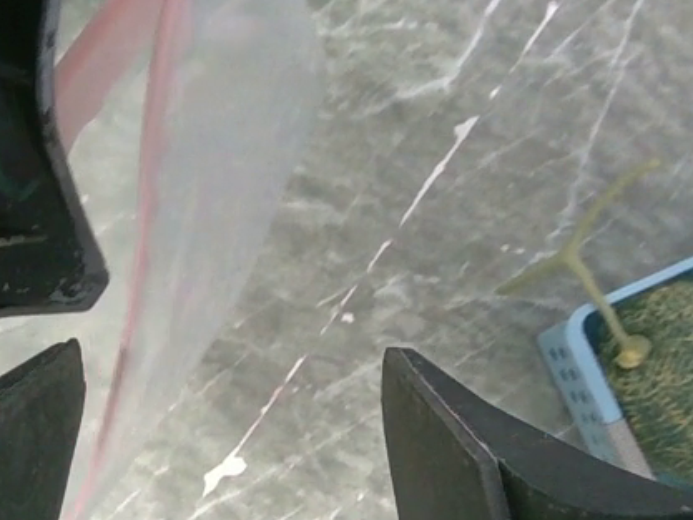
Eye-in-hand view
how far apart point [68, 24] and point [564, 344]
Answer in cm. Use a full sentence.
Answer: As the crow flies, point [68, 24] to point [564, 344] is 41.8 cm.
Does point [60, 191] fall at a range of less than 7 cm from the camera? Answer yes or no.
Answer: no
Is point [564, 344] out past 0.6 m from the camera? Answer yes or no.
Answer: no
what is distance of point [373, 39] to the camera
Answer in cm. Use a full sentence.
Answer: The camera is separated from point [373, 39] by 54.8 cm.
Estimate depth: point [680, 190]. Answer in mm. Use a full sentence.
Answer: Point [680, 190] is at a depth of 549 mm.
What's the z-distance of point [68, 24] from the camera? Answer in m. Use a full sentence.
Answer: Relative to the camera, point [68, 24] sits at a depth of 0.524 m.
